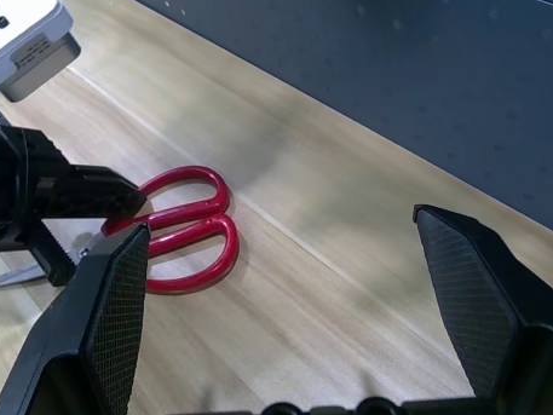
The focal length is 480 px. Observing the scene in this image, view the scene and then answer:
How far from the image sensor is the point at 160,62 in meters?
0.376

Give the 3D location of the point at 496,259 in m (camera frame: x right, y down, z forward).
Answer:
(0.044, 0.010, 0.096)

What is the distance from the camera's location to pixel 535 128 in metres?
0.230

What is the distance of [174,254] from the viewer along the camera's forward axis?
28.5cm

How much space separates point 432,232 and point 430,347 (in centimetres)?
14.7

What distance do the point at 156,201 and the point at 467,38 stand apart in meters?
0.199

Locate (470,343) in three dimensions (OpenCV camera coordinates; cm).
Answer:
(4.0, 2.8, 10.0)

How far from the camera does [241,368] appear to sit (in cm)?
24.8

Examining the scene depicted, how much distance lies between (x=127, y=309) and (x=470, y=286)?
0.241 ft

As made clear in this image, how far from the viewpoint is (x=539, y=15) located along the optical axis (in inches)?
7.49

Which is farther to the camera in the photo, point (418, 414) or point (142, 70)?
point (142, 70)

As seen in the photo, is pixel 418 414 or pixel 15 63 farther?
pixel 15 63

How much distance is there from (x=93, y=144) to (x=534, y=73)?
0.896ft

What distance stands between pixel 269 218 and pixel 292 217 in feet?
0.047

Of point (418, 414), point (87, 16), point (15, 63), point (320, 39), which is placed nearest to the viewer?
point (418, 414)

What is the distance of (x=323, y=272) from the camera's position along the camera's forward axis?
277mm

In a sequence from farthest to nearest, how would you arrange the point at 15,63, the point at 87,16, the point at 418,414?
the point at 87,16 → the point at 15,63 → the point at 418,414

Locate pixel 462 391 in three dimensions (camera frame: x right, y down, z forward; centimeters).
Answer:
(9.0, 8.9, 23.4)

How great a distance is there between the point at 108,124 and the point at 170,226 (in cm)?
10.7

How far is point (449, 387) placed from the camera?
9.28 inches

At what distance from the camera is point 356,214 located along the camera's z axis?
0.296m

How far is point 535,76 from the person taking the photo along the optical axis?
211mm
